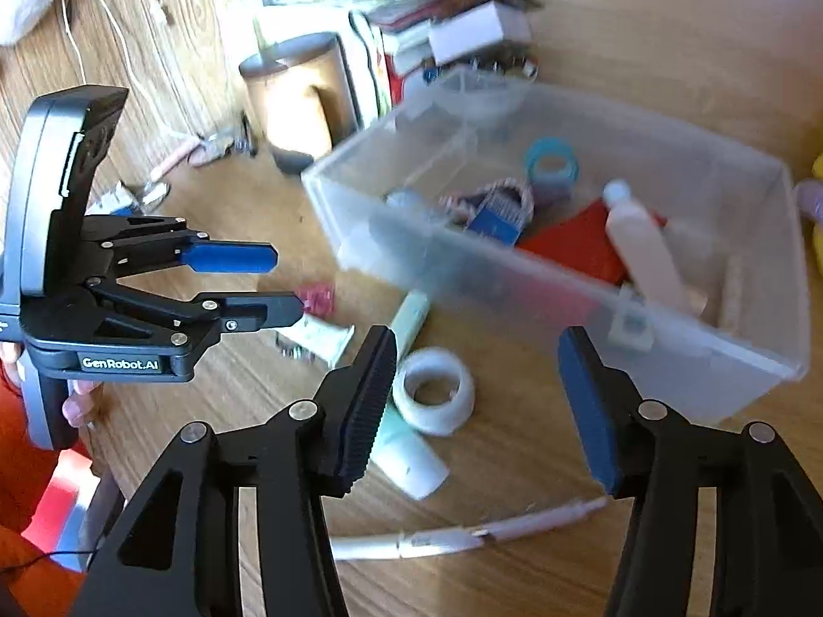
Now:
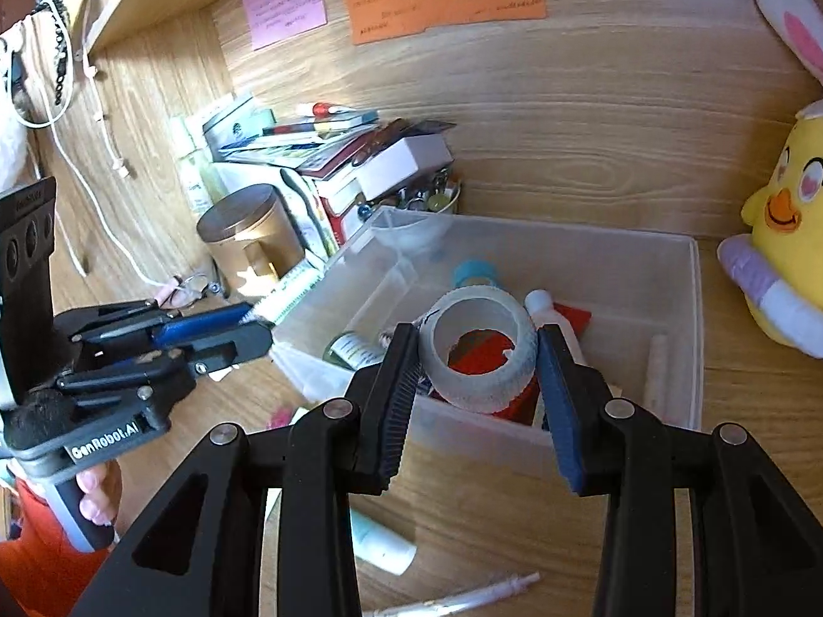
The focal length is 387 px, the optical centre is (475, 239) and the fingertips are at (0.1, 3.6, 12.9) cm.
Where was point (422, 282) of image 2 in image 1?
[485, 158]
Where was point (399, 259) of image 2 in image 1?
[463, 127]
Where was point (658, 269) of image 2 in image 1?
[744, 189]
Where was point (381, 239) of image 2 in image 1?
[445, 107]
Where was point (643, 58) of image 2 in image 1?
out of view
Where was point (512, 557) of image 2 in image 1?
[571, 476]
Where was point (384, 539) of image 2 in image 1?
[410, 450]
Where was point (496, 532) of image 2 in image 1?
[555, 443]
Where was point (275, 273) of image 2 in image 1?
[323, 114]
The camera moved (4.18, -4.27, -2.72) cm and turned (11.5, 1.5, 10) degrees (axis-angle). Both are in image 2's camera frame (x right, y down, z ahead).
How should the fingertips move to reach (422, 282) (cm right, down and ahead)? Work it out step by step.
Match in image 1: (485, 158)
Lens distortion: small
With the camera's turn undone = (485, 158) rotated by (-11.5, -1.5, -10) degrees = (468, 237)
Disparity in x = 468 − 422 = 46 px
Pixels from centre = 468 − 475 = -7 px
Depth = (focal length × move right − pixels from centre × move ahead) ÷ disparity = (387 × 4.18 − (-7) × (-2.72)) ÷ 46 = (1617.66 − 19.04) ÷ 46 = 1598.62 ÷ 46 = 34.8 cm
Right of the camera = (x − centre x) × depth ÷ focal length = (422 − 475) × 34.8 ÷ 387 = -4.8 cm
Down from the camera = (y − centre y) × depth ÷ focal length = (282 − 239) × 34.8 ÷ 387 = 3.9 cm
Offset = (right, down, depth) − fingertips = (-4.8, 3.9, 34.8) − (0.1, 3.6, 12.9) = (-4.9, 0.3, 21.9) cm
If I closed now, would that point be between the fingertips? no
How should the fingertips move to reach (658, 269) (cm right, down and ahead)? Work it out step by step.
Match in image 1: (744, 189)
Lens distortion: too large to triangulate
Depth ≈ 25.4 cm
Right of the camera ≈ 13.0 cm
Down from the camera ≈ 2.2 cm
Offset = (right, down, depth) − fingertips = (13.0, 2.2, 25.4) − (0.1, 3.6, 12.9) = (12.9, -1.4, 12.5) cm
If I closed now, would that point be between the fingertips? no
